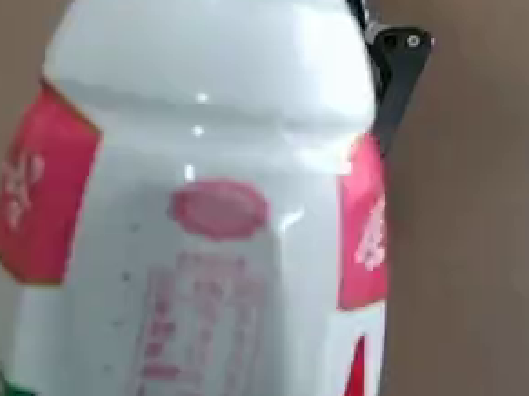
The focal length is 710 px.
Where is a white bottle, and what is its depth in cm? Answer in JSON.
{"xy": [182, 280], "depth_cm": 8.5}
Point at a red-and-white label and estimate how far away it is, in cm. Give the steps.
Location: (53, 148)
Edges: (18, 280), (65, 101)
Size in pixels = √((65 - 18)² + (280 - 101)²) = 185 px
Real size ≈ 2.3 cm
Depth = focal length × real size / size in pixels = 710 × 2.3 / 185 = 8.8 cm
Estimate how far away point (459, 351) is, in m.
0.310
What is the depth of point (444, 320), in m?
0.318
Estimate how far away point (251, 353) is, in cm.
8.6
